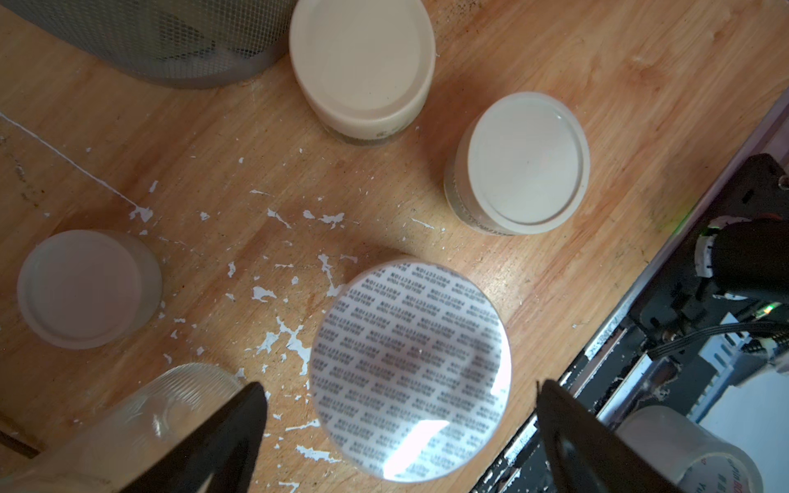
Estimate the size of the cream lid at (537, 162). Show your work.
True size ≈ 7.7 cm
Opposite edges: (468, 167), (590, 159)
Apparent size = √((590 - 468)² + (167 - 159)²) = 122 px
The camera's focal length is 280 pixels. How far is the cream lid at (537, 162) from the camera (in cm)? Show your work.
Distance from the camera = focal length × true size / apparent size = 280 × 7.7 / 122 = 17.7 cm
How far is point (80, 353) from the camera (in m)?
0.212
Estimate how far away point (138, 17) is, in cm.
15.6
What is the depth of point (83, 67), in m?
0.210
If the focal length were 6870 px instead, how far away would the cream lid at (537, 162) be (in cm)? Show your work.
Distance from the camera = focal length × true size / apparent size = 6870 × 7.7 / 122 = 433.6 cm
